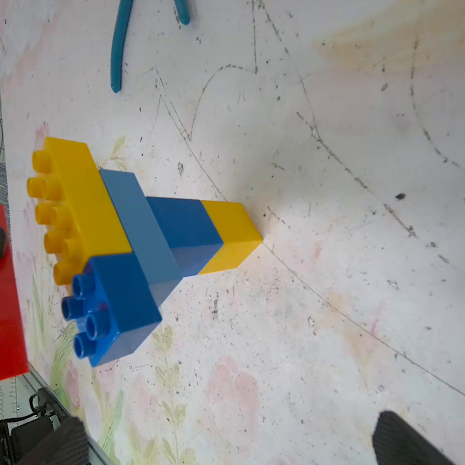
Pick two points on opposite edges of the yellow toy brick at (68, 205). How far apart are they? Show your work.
Physical span: about 3.5 cm
Endpoints: (36, 219), (105, 190)
Span in the image = sqrt((105 - 36)^2 + (219 - 190)^2) = 75 px
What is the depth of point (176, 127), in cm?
25.3
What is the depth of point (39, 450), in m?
0.08
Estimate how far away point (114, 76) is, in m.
0.30
